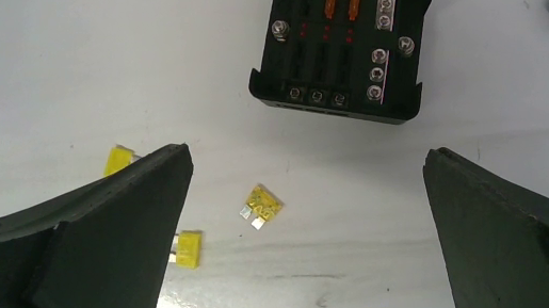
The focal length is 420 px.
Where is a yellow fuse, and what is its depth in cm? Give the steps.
Position in the image: (263, 204)
Opposite edges: (248, 197), (271, 218)
Apparent span = √((271 - 248)² + (218 - 197)²) = 31 px
Physical span ≈ 1.8 cm
Depth = focal length × physical span / apparent span = 420 × 1.8 / 31 = 24.4 cm
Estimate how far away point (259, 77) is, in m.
0.225
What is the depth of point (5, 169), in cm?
25.4
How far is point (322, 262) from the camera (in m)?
0.234
